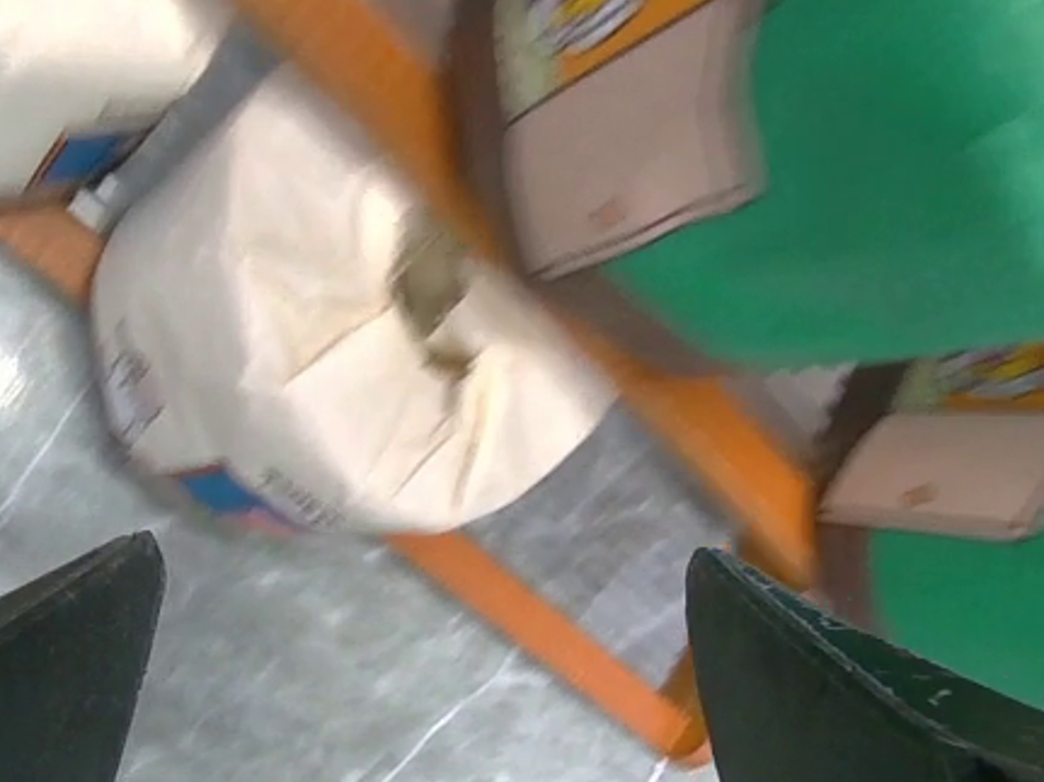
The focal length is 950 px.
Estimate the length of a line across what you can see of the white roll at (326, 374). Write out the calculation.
Physical size ≈ 11.2 cm
Edges: (151, 199), (471, 519)
Size in the image = √((471 - 151)² + (519 - 199)²) = 453 px
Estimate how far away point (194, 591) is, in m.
0.335
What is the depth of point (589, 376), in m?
0.243
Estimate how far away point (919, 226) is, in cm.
13.2
